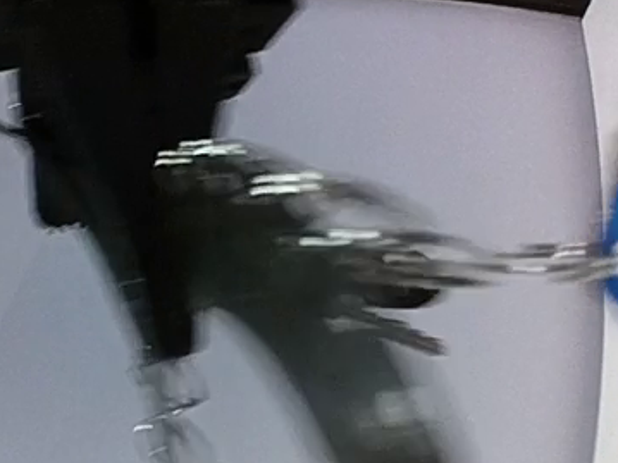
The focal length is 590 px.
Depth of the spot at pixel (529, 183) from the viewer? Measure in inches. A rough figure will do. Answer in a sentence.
The spot at pixel (529, 183) is at a depth of 26 inches.
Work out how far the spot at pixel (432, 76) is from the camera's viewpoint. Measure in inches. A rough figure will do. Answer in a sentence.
From the lens, the spot at pixel (432, 76) is about 28 inches away.
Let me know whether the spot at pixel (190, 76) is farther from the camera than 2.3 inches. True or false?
True
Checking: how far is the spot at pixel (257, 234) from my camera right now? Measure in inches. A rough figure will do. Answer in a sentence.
The camera is separated from the spot at pixel (257, 234) by 5 inches.
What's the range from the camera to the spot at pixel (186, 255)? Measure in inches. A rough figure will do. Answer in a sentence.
In camera coordinates, the spot at pixel (186, 255) has a depth of 5 inches.
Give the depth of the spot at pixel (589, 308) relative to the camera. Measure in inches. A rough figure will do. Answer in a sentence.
The spot at pixel (589, 308) has a depth from the camera of 25 inches.
